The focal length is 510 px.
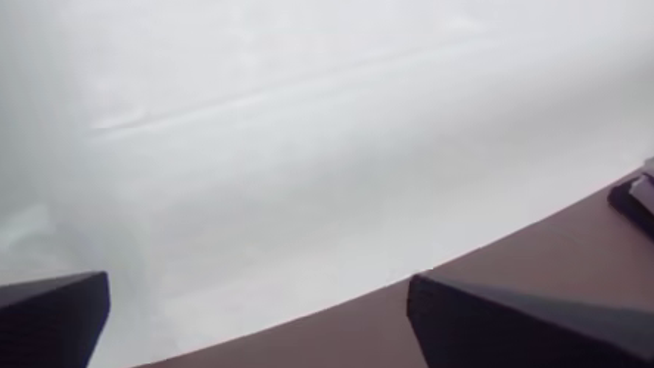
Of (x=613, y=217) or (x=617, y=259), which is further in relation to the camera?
(x=613, y=217)

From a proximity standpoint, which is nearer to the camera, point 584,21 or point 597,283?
point 597,283

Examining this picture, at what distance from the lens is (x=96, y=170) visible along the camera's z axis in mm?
539

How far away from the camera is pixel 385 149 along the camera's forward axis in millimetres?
675

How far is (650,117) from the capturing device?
900 mm

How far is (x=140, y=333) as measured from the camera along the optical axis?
2.118ft

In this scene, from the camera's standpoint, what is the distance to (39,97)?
0.483 metres

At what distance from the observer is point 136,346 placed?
652mm

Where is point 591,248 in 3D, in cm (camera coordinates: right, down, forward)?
(35.0, 8.6, 60.2)

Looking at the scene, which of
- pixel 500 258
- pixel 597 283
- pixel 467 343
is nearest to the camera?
pixel 467 343

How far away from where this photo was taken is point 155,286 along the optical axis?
2.054ft

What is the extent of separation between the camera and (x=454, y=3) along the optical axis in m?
0.632

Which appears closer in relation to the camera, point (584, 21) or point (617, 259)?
point (617, 259)

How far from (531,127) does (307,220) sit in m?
0.390

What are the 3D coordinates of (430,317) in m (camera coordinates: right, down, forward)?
(0.022, 0.027, 0.100)

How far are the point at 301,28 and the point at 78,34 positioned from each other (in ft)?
0.825

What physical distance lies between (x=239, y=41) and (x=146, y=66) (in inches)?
4.24

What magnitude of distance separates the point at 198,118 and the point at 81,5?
185 millimetres

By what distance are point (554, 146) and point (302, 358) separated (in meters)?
0.558

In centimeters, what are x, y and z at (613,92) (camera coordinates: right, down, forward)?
(53.5, -15.9, 82.3)

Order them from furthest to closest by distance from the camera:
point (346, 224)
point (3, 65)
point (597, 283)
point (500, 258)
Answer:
1. point (346, 224)
2. point (500, 258)
3. point (597, 283)
4. point (3, 65)

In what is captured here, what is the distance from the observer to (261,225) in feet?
2.131

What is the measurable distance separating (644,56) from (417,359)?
0.749 m
